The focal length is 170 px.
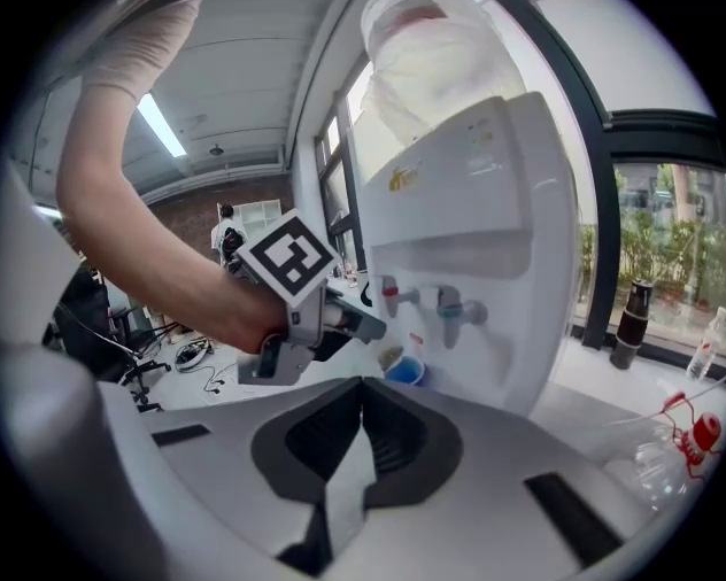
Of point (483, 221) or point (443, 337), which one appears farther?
point (443, 337)

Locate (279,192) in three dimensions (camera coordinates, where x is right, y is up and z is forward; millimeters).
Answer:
(-1630, 1923, 2929)

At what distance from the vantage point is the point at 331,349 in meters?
0.240

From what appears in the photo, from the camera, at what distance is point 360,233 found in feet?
5.459

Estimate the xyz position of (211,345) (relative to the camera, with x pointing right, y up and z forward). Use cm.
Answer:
(-168.8, -60.6, 152.1)

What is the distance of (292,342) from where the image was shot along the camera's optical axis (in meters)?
0.208

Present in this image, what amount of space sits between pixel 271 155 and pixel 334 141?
5.509 ft

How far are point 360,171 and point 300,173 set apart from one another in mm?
1307

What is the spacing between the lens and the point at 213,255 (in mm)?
2574

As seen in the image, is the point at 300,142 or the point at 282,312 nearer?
the point at 282,312

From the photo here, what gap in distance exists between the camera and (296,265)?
7.22 inches

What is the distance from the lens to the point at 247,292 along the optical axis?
0.181 m

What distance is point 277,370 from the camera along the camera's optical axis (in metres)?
0.204

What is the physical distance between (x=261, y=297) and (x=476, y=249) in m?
0.225

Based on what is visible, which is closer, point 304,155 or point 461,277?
point 461,277

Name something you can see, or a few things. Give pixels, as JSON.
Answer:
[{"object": "small blue cup", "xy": [403, 369]}]

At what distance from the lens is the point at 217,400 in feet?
2.659

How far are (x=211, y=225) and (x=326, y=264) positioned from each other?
3.741 m
